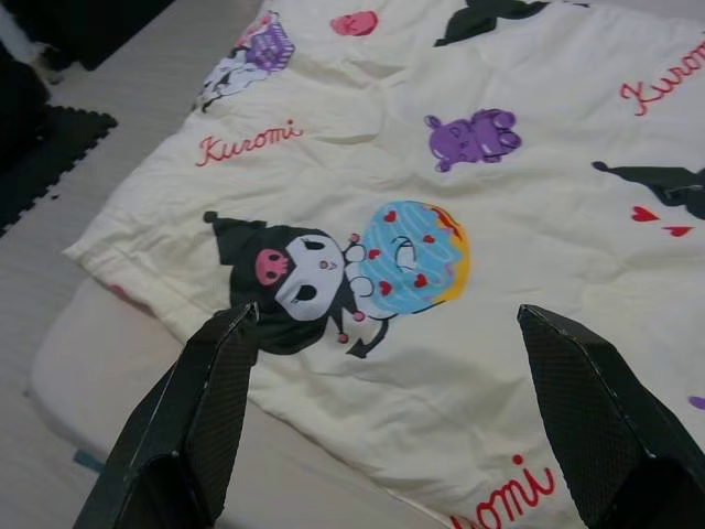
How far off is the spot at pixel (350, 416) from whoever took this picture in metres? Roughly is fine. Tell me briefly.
Close to 0.39m.
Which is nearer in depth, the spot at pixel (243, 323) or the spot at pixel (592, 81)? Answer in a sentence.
The closer one is the spot at pixel (243, 323).
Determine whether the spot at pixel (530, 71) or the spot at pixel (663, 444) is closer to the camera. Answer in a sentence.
That would be the spot at pixel (663, 444).
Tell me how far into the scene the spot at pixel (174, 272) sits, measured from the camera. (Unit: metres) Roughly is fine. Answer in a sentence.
That's 0.50m.
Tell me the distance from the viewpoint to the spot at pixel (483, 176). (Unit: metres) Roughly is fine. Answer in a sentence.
I'd estimate 0.49m.
